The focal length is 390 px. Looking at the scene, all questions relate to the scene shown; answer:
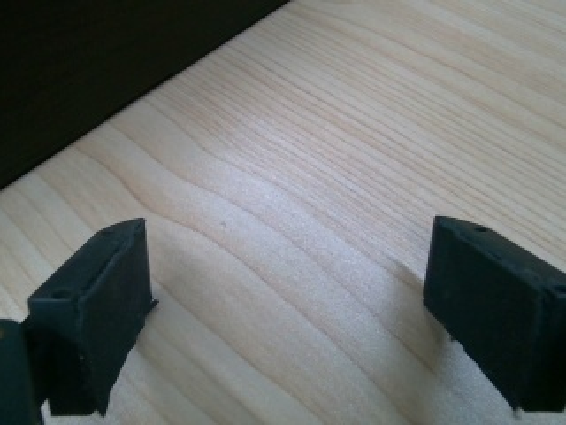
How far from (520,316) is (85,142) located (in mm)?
127

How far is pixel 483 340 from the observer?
0.246 feet

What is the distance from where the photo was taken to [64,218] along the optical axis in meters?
0.11

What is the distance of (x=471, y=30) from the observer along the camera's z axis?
16.5cm

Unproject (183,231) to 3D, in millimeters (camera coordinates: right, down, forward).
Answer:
(-29, 5, 110)

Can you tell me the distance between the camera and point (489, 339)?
0.07m

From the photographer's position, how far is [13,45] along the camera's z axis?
0.09 meters

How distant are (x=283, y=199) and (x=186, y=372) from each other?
56 mm

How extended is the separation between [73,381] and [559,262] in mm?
124

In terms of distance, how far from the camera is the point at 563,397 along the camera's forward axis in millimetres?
67

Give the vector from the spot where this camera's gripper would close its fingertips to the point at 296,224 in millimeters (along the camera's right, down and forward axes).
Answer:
(3, -3, 1)

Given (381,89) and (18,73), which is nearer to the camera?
(18,73)

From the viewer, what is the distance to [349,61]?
0.15 metres

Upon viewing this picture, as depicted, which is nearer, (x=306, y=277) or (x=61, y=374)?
(x=61, y=374)

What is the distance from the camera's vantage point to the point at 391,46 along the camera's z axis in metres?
0.16

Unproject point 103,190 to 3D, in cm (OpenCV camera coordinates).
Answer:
(-5.6, -0.7, 11.6)

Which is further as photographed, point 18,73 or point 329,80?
point 329,80

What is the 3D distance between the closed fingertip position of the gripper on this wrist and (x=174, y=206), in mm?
34

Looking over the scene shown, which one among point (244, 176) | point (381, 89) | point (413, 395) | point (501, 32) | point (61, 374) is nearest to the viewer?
point (61, 374)

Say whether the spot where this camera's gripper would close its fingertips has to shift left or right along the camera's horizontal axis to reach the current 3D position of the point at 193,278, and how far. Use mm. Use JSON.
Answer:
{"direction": "left", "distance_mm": 25}

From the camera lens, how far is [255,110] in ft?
0.45

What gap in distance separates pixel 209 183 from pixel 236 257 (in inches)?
1.05

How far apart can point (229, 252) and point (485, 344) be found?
64 mm

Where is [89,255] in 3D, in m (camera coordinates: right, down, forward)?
(-0.036, 0.008, 0.069)

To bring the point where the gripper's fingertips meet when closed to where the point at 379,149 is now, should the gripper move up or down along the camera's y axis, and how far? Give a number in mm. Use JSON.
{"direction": "up", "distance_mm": 27}

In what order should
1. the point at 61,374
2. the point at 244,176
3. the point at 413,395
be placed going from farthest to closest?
the point at 244,176
the point at 413,395
the point at 61,374

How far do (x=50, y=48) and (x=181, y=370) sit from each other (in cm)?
9.1
